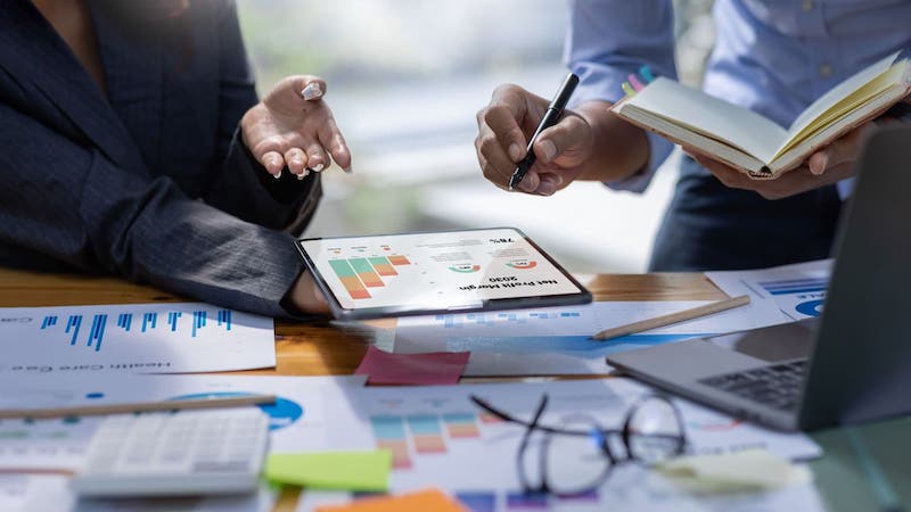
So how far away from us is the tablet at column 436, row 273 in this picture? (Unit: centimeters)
Measured from the camera, the tablet at column 436, row 273 is 112 cm away.

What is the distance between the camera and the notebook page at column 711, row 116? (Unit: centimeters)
The estimated depth of the notebook page at column 711, row 116 from the camera is 125 cm.

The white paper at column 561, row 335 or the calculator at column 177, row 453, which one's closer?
Of the calculator at column 177, row 453 and the white paper at column 561, row 335, the camera is closer to the calculator.

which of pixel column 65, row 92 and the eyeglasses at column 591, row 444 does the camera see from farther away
In terms of distance to the camera, between pixel column 65, row 92 and the eyeglasses at column 591, row 444 the larger belongs to pixel column 65, row 92.

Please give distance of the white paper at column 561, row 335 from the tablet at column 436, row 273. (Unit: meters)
Going straight from the white paper at column 561, row 335 to the tablet at column 436, row 273 covers 0.11 m.

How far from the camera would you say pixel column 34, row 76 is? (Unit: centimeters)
The distance between the lens and pixel column 34, row 76 is 125 cm.

